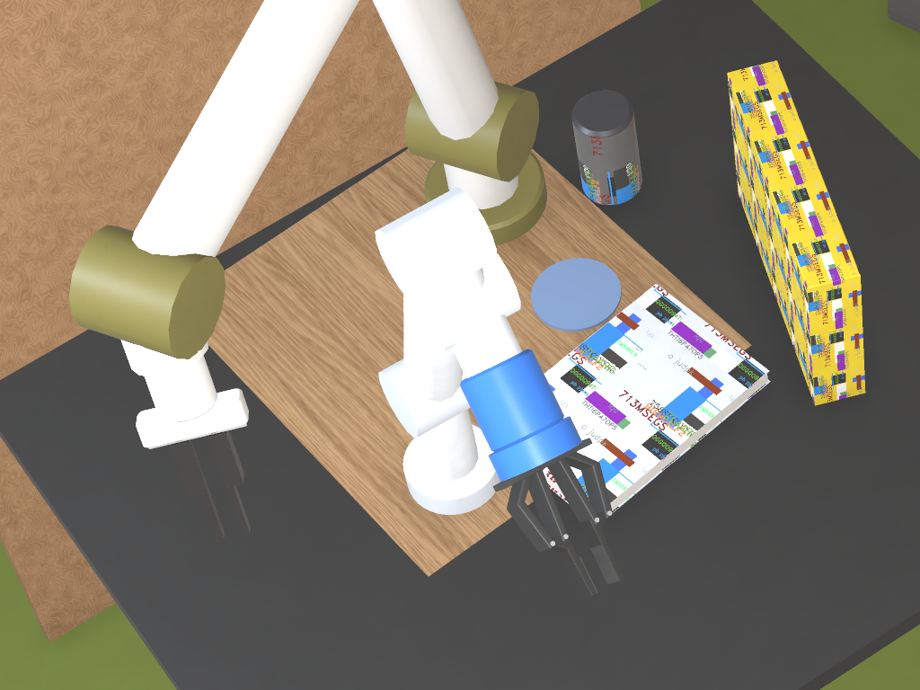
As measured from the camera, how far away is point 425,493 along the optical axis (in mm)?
3025

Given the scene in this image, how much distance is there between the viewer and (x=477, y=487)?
3.020 metres

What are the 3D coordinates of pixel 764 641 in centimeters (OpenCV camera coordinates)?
(29.6, 28.9, 290.6)

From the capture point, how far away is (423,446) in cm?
299.2

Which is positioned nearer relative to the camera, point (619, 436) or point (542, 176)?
point (619, 436)

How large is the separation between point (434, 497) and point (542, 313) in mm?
271

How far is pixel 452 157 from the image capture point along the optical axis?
3.159 m

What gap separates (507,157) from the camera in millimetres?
3154

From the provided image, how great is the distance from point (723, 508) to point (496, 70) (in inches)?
34.63

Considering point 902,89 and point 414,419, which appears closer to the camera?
point 414,419

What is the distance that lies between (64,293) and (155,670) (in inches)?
24.47

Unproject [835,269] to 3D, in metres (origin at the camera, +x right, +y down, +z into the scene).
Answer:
(0.367, -0.074, 2.921)

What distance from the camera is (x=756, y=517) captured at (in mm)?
2994

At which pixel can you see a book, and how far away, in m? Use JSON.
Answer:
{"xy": [650, 390], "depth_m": 3.082}

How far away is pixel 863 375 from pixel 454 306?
55.1 centimetres

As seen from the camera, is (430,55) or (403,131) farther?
(403,131)

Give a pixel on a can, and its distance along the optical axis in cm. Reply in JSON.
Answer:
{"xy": [607, 147], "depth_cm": 318.2}

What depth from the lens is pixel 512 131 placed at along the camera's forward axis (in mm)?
3146

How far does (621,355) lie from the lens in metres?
3.114
